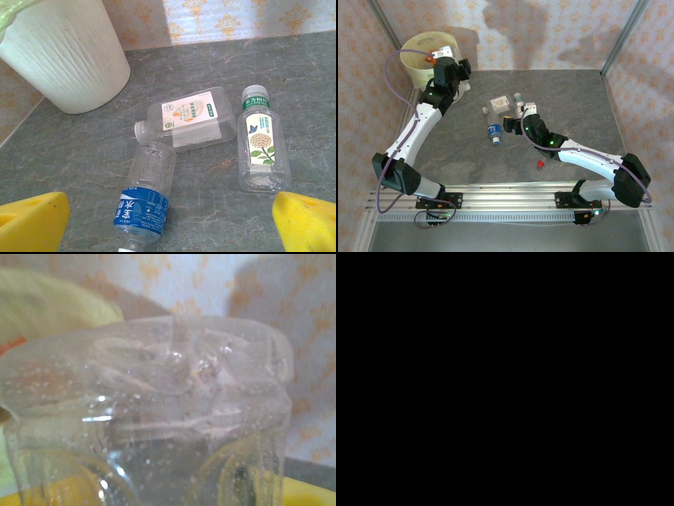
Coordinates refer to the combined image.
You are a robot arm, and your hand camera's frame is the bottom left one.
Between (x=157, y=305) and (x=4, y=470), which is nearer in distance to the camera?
(x=4, y=470)

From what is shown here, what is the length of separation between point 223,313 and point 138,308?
0.451ft

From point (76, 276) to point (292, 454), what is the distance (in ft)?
2.013

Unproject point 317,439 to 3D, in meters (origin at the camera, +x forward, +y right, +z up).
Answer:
(0.567, 0.350, -0.141)

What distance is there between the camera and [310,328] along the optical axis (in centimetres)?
39.9

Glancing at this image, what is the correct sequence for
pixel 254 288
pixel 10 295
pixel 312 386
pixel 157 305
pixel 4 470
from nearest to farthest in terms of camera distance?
pixel 4 470, pixel 10 295, pixel 254 288, pixel 157 305, pixel 312 386

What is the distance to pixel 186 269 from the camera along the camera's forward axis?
35.7 cm

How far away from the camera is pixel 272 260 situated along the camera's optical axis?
34.2 centimetres

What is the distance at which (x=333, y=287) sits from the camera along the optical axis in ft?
1.177

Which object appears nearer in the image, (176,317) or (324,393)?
(176,317)

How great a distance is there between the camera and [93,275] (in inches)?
14.60

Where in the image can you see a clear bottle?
(144, 425)

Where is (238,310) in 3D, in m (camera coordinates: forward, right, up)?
(0.390, 0.112, 0.110)

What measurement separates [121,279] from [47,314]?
0.120 metres

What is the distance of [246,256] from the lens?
0.341m

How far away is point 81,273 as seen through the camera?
14.59 inches

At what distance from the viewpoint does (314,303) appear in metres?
0.375

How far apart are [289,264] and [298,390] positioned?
0.801ft
